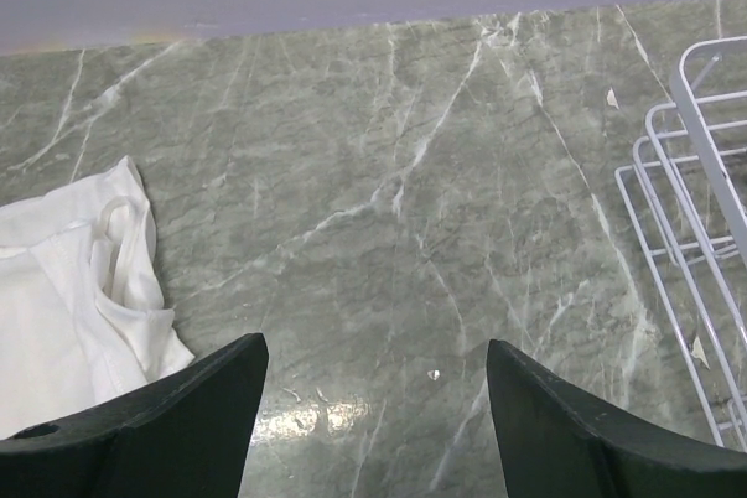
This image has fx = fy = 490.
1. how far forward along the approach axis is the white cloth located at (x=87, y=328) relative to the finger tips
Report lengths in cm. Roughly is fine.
Approx. 7 centimeters
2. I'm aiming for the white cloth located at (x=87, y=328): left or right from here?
Left
